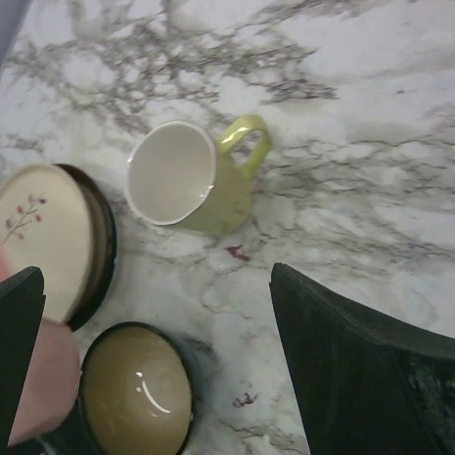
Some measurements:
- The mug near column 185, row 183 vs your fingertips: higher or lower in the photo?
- higher
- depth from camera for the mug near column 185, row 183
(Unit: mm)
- 337 millimeters
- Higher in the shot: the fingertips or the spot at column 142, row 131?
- the spot at column 142, row 131
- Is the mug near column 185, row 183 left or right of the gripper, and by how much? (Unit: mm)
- 19 millimeters to the right
